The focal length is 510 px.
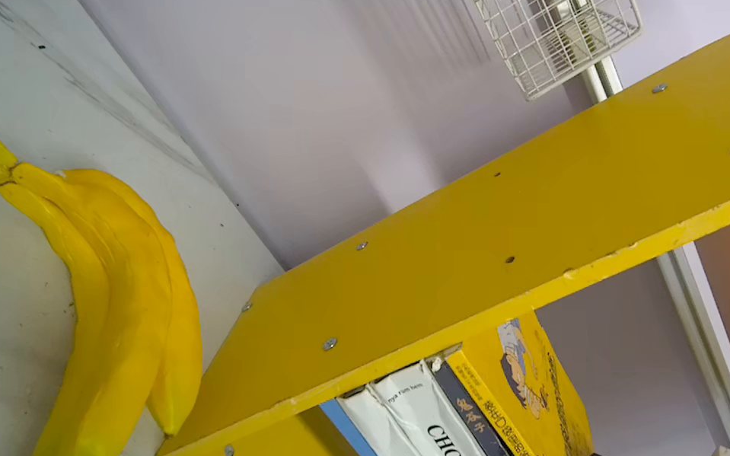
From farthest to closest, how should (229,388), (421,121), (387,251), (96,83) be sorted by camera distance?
(421,121), (96,83), (387,251), (229,388)

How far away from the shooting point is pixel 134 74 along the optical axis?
1.839ft

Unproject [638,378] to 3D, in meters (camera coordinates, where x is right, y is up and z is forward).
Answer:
(0.355, -0.183, 0.622)

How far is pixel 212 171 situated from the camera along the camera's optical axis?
59.8cm

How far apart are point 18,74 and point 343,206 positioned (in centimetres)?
30.4

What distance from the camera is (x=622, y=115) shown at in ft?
1.179

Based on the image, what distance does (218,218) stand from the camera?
54.2cm

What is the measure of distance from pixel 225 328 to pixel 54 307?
0.148 meters

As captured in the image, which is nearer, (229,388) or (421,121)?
(229,388)

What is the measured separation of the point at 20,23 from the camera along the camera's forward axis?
43.8cm

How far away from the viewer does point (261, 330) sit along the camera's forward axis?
1.448ft

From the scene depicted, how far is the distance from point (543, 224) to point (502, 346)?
8.6 centimetres

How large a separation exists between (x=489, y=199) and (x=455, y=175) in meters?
0.175

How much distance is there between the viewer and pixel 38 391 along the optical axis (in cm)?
32.8

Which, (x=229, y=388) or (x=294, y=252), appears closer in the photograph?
(x=229, y=388)

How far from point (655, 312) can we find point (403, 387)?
0.422 meters

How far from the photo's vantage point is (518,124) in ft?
1.681

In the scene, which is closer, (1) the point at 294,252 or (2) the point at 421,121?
(2) the point at 421,121

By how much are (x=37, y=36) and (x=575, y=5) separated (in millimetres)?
444

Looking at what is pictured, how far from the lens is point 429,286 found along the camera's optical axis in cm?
33.0

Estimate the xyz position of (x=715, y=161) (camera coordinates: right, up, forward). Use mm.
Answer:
(187, 33, 252)

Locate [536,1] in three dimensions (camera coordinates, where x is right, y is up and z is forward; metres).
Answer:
(0.157, 0.192, 0.453)

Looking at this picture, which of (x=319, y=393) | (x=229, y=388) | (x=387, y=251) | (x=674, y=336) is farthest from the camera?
(x=674, y=336)
